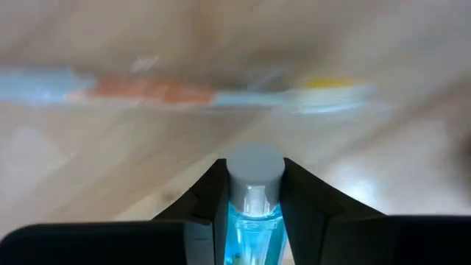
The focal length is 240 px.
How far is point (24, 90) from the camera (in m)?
0.109
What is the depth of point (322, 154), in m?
0.143
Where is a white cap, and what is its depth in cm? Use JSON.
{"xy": [255, 162], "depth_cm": 9.3}
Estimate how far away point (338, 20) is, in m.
0.109
